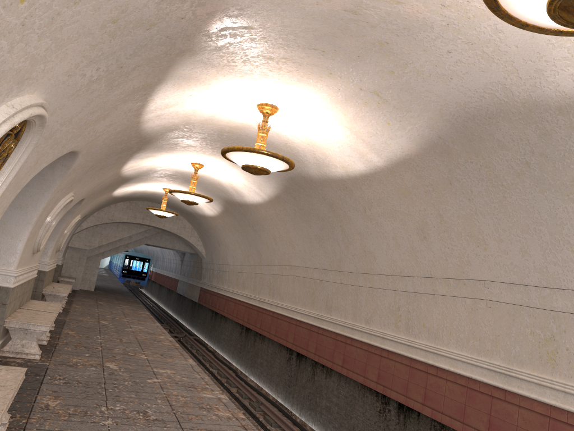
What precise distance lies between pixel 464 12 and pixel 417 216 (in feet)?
11.4

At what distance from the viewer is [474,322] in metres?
6.26

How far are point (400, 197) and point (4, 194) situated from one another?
192 inches

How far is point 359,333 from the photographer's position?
8.79m

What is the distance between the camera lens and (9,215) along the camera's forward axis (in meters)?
7.08

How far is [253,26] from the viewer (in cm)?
432

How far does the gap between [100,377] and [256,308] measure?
755 cm

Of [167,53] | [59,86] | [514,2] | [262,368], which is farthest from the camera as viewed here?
[262,368]

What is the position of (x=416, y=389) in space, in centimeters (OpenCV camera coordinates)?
(184, 248, 709)

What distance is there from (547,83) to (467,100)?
84cm

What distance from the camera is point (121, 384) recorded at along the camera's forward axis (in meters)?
6.69

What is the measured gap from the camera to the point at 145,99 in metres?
5.63

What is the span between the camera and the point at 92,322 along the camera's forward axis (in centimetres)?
1193

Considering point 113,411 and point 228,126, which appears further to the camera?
point 228,126

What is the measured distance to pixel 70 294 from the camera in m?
17.9

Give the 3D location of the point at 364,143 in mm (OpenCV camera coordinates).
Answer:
(1042, -966, 6722)

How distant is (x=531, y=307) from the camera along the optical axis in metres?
5.39

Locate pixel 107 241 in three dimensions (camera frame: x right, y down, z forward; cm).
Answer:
(-730, 106, 2026)

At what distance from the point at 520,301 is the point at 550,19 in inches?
156

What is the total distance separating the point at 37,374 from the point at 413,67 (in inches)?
232

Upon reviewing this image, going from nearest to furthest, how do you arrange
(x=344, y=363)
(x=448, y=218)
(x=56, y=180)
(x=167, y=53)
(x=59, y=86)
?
1. (x=59, y=86)
2. (x=167, y=53)
3. (x=448, y=218)
4. (x=56, y=180)
5. (x=344, y=363)

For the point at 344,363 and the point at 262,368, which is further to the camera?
the point at 262,368

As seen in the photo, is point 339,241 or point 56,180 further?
point 339,241
